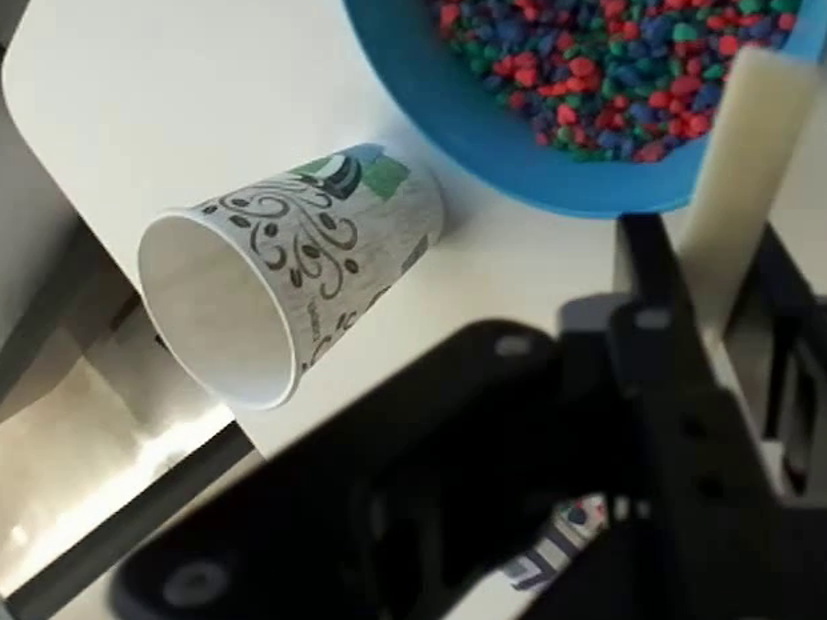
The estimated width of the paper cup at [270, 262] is 2.8 inches.
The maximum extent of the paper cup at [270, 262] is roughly 4.9 inches.
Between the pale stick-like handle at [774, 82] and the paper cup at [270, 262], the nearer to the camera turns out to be the pale stick-like handle.
